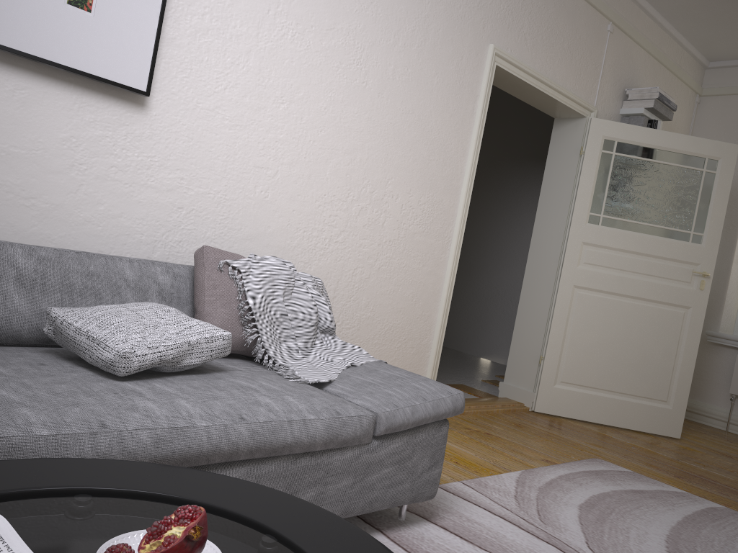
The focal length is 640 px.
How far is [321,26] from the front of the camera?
2975 mm

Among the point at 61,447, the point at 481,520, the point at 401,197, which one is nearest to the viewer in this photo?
the point at 61,447

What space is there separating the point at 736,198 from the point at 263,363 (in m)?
4.89

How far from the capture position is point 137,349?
5.67 feet

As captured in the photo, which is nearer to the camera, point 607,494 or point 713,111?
point 607,494

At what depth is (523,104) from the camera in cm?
729

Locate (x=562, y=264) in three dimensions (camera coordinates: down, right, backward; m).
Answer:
(-0.09, 1.21, -4.61)

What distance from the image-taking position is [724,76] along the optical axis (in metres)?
5.75

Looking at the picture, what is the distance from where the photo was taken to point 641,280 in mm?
4592

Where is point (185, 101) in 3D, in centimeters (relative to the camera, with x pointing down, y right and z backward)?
(-71, -85, -258)

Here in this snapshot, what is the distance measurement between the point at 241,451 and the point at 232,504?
0.54m

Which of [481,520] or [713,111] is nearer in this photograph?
[481,520]

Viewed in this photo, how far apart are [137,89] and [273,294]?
0.92 metres

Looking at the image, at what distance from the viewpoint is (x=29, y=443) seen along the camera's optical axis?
1.29 meters

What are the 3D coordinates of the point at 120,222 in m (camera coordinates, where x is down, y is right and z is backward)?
(-0.21, -1.06, -2.48)

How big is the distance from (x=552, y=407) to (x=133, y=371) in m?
3.51

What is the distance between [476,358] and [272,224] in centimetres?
465

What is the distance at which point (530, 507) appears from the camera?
8.60 feet

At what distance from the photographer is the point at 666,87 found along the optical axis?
5.40m

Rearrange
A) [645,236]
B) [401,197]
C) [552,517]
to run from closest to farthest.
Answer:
[552,517] → [401,197] → [645,236]

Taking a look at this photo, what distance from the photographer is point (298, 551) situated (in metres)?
0.99

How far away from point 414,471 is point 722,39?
4.89 m

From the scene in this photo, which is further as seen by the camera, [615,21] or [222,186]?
[615,21]
